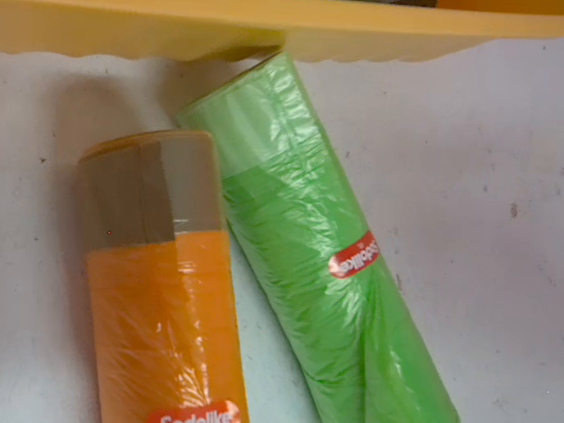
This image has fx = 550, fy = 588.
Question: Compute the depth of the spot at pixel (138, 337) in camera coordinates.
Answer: 151 millimeters.

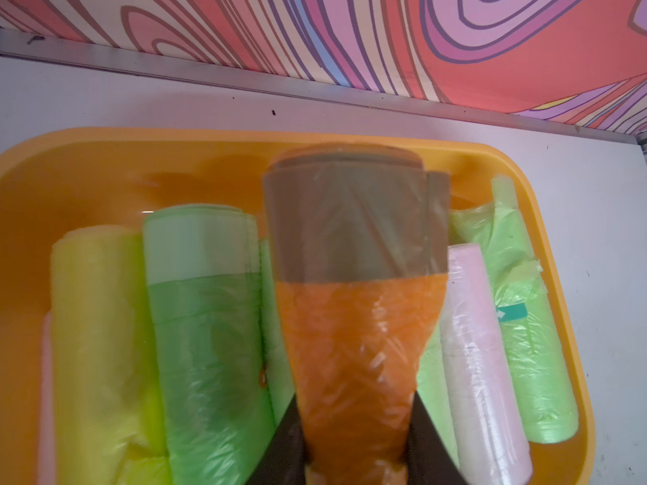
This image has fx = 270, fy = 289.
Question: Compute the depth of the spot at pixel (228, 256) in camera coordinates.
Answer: 126 millimeters.

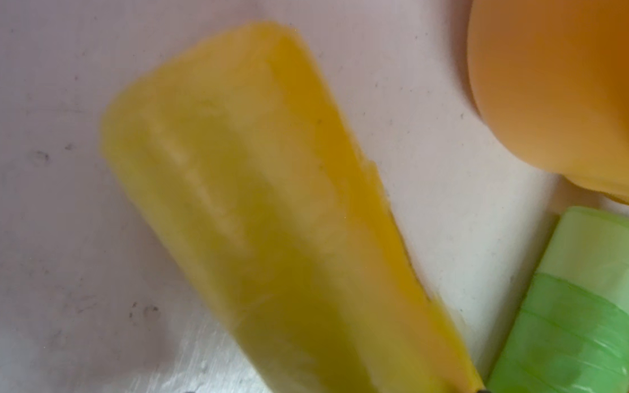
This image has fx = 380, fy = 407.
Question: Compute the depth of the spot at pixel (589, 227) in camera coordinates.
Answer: 136 millimeters.

